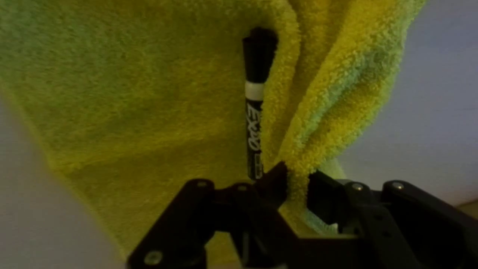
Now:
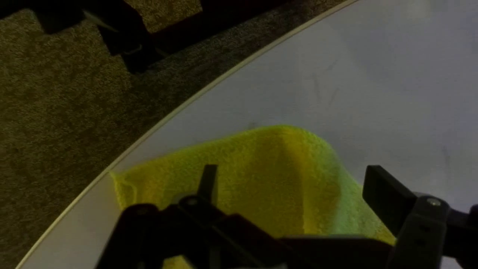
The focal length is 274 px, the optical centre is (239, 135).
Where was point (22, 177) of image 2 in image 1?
out of view
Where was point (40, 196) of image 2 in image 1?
out of view
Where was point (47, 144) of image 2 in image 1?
out of view
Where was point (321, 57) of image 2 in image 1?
out of view
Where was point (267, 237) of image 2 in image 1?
on the gripper
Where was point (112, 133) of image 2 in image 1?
out of view
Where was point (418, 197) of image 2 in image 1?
on the gripper
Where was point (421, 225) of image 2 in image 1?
on the gripper
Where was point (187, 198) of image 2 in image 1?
on the gripper
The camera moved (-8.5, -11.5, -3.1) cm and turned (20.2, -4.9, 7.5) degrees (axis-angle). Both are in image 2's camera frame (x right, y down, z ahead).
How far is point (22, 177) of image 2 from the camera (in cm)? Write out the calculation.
Same point in image 1: out of view, so can't triangulate
Depth by eye: about 97.4 cm
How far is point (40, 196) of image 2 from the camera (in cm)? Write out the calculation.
Same point in image 1: out of view, so can't triangulate
Depth by eye: about 99.1 cm
